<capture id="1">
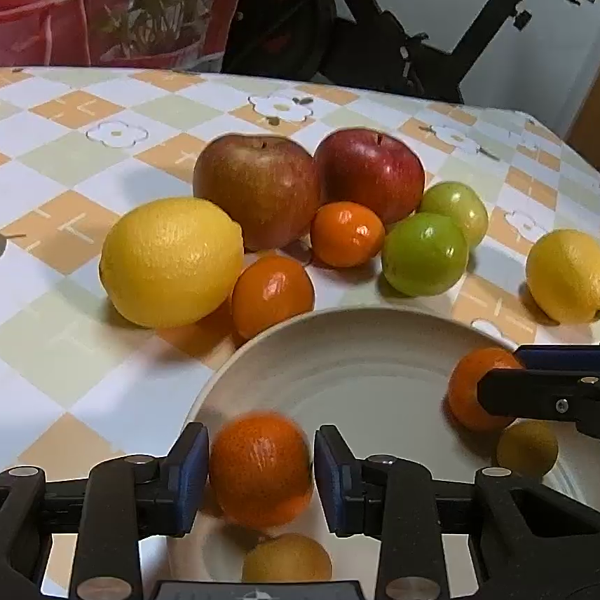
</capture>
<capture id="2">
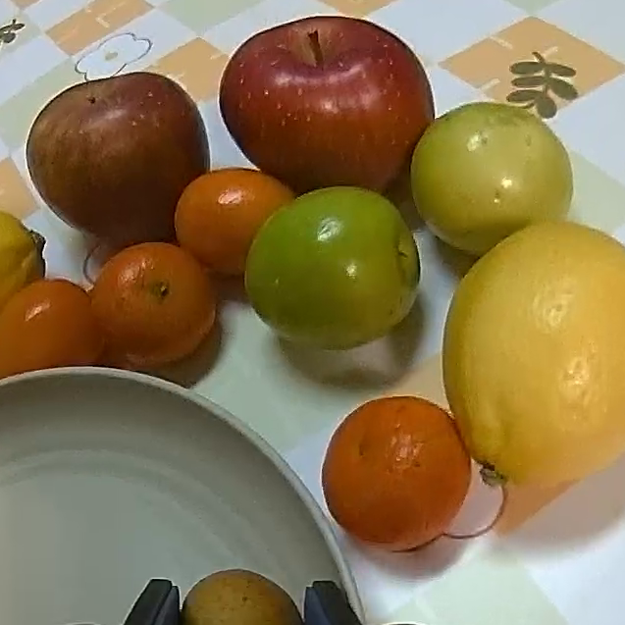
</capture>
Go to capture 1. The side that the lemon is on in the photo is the left.
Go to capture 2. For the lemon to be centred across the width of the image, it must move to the left.
